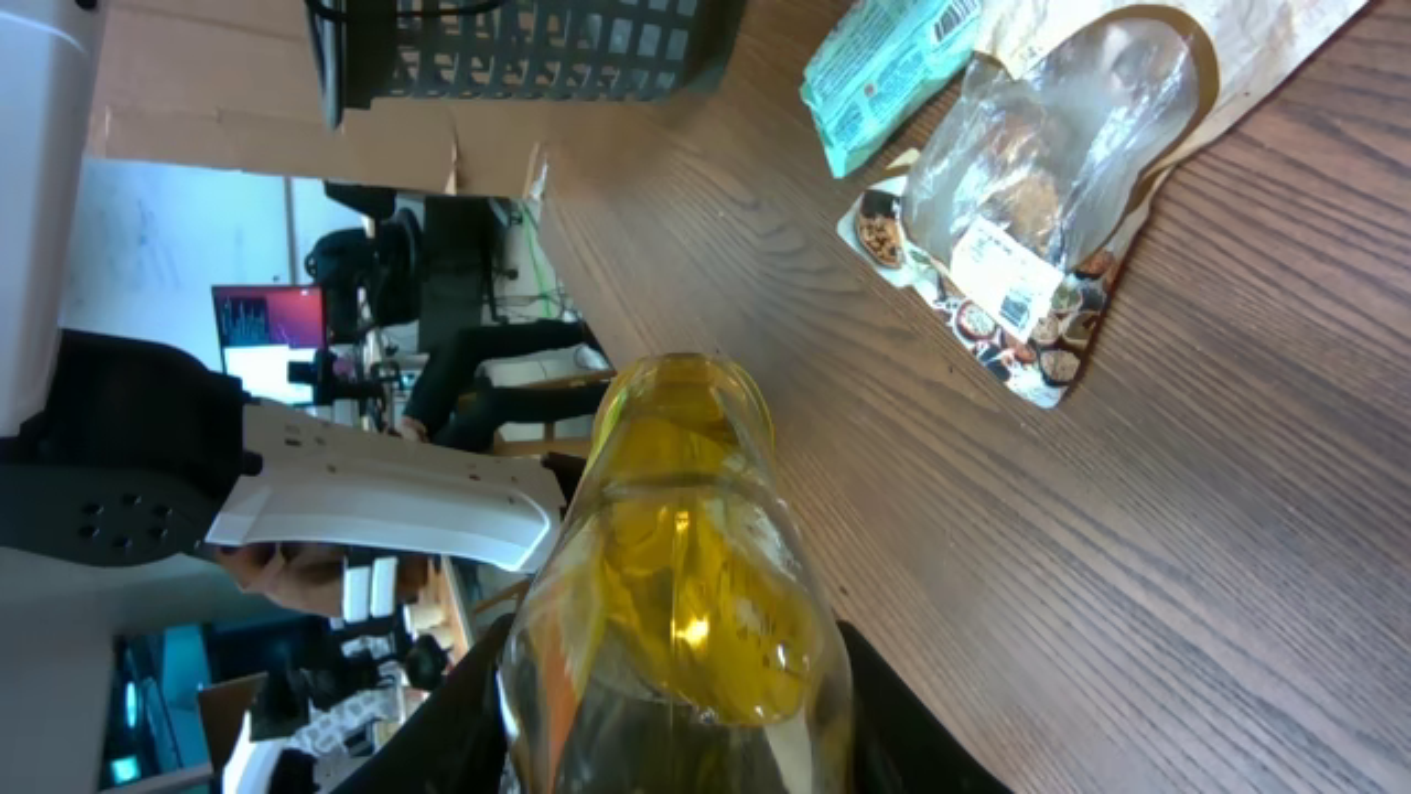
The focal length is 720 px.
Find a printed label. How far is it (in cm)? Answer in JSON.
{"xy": [1006, 279], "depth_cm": 31.0}
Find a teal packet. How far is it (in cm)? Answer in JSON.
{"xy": [894, 51], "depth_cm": 37.4}
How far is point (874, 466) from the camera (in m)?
0.439
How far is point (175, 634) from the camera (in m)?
4.330
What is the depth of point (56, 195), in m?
0.247
